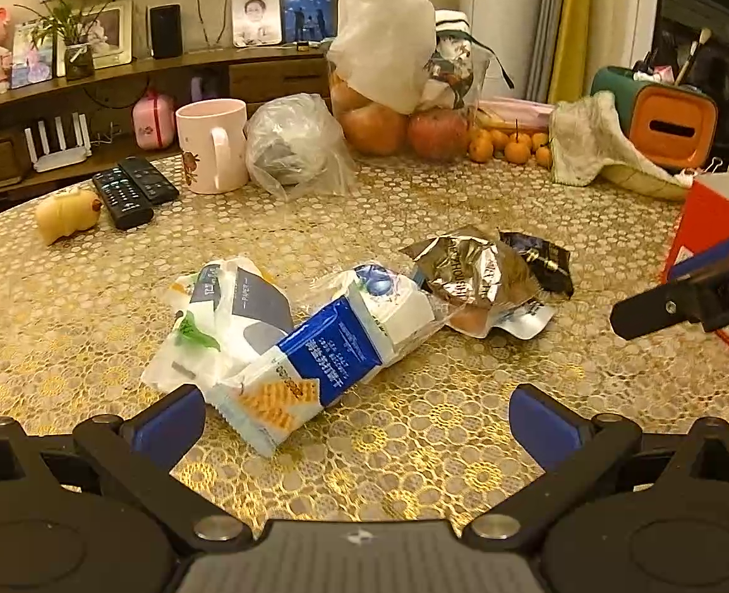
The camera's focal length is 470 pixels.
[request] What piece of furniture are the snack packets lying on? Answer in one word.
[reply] Table
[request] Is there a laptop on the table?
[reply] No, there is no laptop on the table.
[request] The orange-fronted holder at <673, 126> and point <327, 428>: which one is nearer to the camera? Format: JSON
[reply] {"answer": "point <327, 428>"}
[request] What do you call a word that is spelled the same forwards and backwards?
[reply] A palindrome
[request] Distance from camera: which is greater, the white-and-grey pouch at <230, 310> or the point at <467, 265>? Format: JSON
[reply] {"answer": "point at <467, 265>"}
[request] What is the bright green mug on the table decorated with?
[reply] The mug is pink rather than bright green, and it has a floral-looking decoration on its side.
[request] Which object has the greater depth, the small black packet at <543, 259> or the blue-and-white cracker pack at <322, 360>? Format: JSON
[reply] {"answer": "small black packet"}
